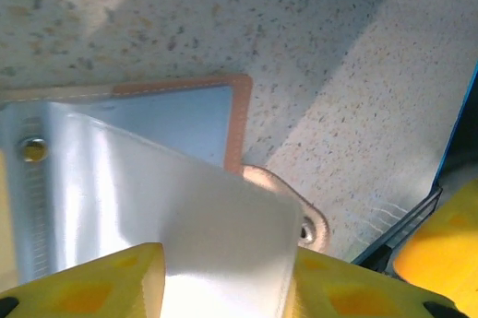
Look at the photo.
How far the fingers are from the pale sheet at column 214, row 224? 0.018 m
